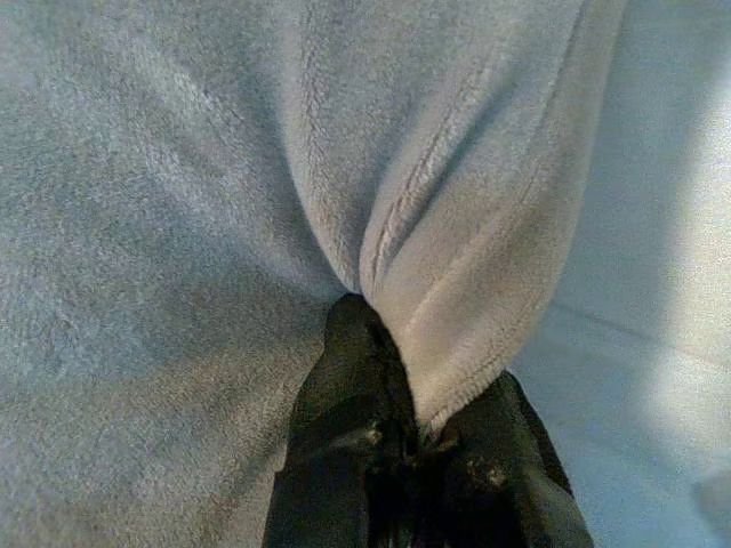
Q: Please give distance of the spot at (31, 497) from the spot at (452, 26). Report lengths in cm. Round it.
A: 10 cm or so.
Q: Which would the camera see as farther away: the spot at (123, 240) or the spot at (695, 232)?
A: The spot at (695, 232) is the farther one.
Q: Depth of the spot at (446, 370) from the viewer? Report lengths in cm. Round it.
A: 7 cm or so.
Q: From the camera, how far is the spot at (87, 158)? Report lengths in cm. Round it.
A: 7 cm, roughly.
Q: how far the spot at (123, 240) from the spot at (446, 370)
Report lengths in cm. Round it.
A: approx 6 cm
